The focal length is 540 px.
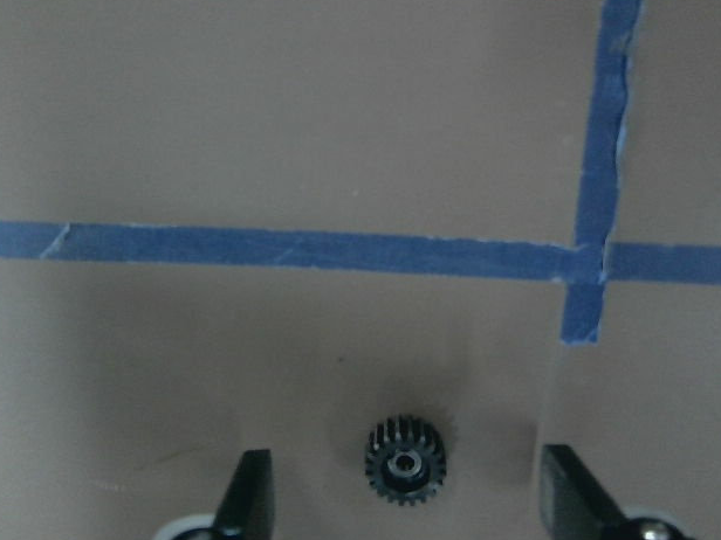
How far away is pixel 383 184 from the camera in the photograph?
5.40 inches

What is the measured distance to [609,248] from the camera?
0.452ft

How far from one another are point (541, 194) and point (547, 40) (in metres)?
0.036

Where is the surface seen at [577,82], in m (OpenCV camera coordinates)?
(0.052, -0.045, 0.130)

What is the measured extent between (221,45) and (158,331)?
7.6cm

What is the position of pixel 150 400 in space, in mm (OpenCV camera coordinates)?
(-59, 37, 153)

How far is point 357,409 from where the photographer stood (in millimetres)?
151

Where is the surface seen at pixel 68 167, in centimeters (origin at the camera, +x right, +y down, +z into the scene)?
(-7.5, -2.6, 14.0)

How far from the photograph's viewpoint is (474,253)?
0.458ft

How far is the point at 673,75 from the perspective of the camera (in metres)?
0.129

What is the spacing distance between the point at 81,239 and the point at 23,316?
2.9 cm

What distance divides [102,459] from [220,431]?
3.7 cm

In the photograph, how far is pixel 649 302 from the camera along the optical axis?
140mm

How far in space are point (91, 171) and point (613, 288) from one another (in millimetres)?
138

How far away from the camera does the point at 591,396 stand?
146mm

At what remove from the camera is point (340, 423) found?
152mm

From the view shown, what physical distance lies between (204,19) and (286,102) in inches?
1.07

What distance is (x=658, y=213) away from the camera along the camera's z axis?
135 mm
